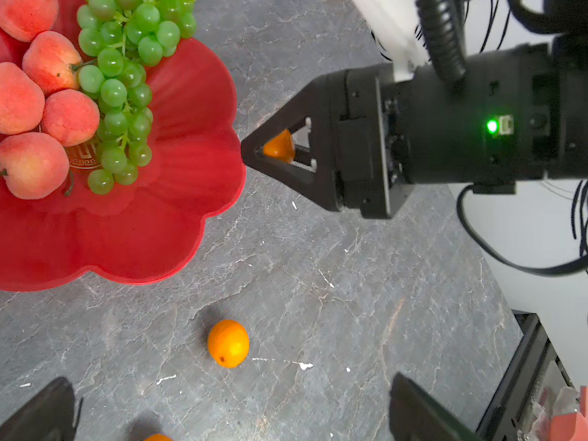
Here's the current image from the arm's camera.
**Question:** Please tell me the depth of the point at (120, 361) as seen from the camera.
A) 9.0 in B) 37.3 in C) 4.5 in D) 18.4 in
**Answer:** A

**Question:** From the camera, how far is the point at (2, 391)?
A) 15.3 in B) 7.2 in C) 3.4 in D) 1.6 in
**Answer:** B

**Question:** If I drew a straight line from the point at (500, 143) to the point at (290, 106), how long would it be?
A) 3.8 in B) 8.3 in
**Answer:** A

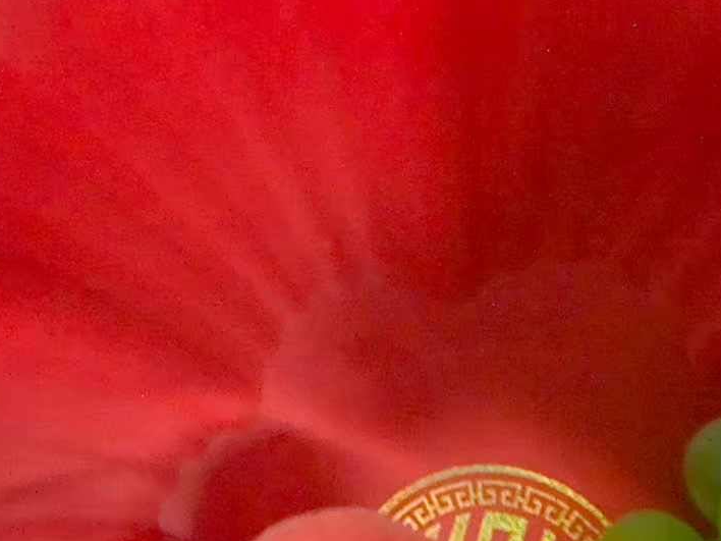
**Question:** Please tell me the depth of the point at (172, 300) as seen from the camera.
A) 10.1 in B) 5.0 in
**Answer:** B

**Question:** From the camera, how far is the point at (434, 321)?
A) 3.0 in B) 1.0 in C) 1.7 in D) 5.3 in
**Answer:** D

**Question:** If I drew a straight line from the point at (67, 391) to the point at (172, 300), how long would it be?
A) 1.4 in B) 1.0 in
**Answer:** B

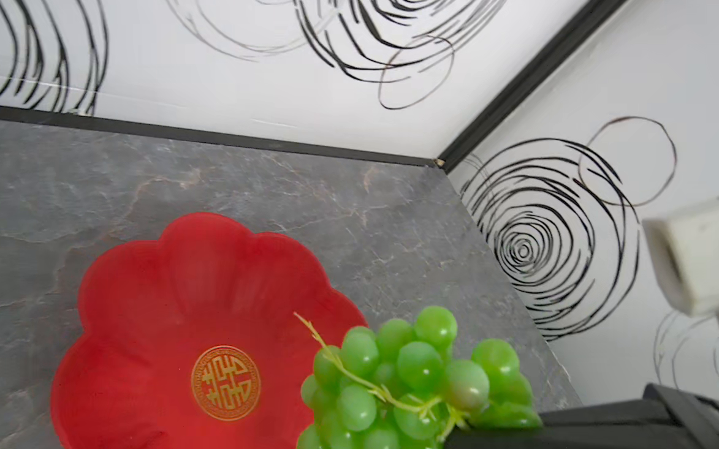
**Question:** Please tell me the depth of the point at (448, 249) as seen from the camera.
A) 5.5 in B) 11.9 in C) 25.8 in
**Answer:** C

**Question:** From the camera, how far is the point at (335, 16)?
A) 9.5 in B) 39.7 in C) 19.4 in D) 4.6 in
**Answer:** C

**Question:** If I drew a straight line from the point at (285, 335) to the point at (168, 105), how long would it be?
A) 1.8 in B) 11.3 in C) 6.2 in D) 3.4 in
**Answer:** B

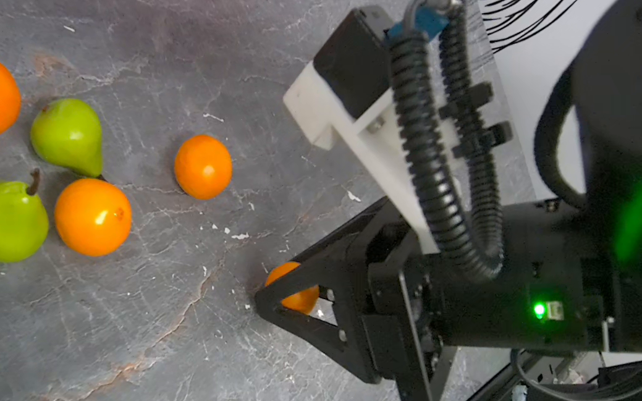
**Question:** Please tell me the depth of the point at (207, 180) as seen from the camera.
A) 8.7 in B) 4.3 in C) 34.4 in D) 17.2 in
**Answer:** A

**Question:** From the camera, how far is the point at (512, 287)?
A) 6.7 in B) 3.4 in
**Answer:** A

**Question:** If I drew a straight line from the point at (341, 259) to the point at (611, 31), how long would it be?
A) 2.1 in B) 8.2 in C) 4.1 in D) 16.1 in
**Answer:** C

